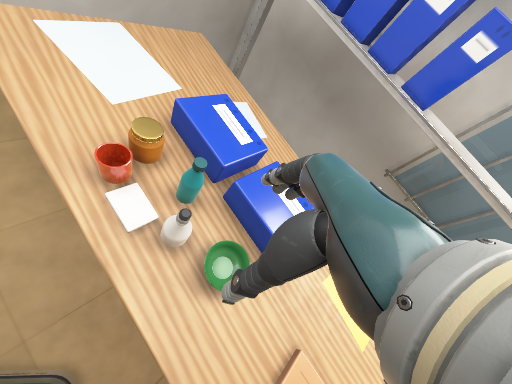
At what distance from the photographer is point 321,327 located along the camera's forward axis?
2.057 feet

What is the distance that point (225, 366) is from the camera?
468mm

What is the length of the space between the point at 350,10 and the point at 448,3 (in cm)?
38.0

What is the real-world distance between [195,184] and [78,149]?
32.9 cm

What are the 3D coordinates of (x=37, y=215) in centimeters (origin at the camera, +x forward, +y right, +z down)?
(102.2, -111.4, 12.0)

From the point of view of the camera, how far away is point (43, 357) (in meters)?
0.828

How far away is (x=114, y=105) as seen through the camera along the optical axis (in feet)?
2.112

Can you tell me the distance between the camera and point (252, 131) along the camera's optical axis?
737 millimetres

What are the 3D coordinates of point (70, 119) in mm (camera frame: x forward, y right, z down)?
(560, -518, -202)

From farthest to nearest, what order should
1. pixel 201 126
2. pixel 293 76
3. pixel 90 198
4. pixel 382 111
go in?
pixel 293 76, pixel 382 111, pixel 201 126, pixel 90 198

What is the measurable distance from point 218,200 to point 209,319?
1.091ft

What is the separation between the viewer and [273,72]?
6.399 feet

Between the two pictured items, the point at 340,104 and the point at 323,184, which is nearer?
the point at 323,184

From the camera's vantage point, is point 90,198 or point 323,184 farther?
point 90,198

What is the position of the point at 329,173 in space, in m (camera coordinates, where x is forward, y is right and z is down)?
(0.110, 0.040, -0.010)

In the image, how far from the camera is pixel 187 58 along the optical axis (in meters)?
0.934

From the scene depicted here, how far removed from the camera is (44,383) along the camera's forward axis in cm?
66.1

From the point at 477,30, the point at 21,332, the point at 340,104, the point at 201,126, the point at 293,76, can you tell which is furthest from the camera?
the point at 293,76

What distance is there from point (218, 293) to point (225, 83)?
3.025 feet

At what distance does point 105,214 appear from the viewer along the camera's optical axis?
49.5 centimetres

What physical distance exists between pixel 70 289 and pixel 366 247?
1.354 m

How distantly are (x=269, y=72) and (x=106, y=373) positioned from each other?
7.872 feet

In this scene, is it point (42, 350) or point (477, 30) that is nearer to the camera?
point (477, 30)
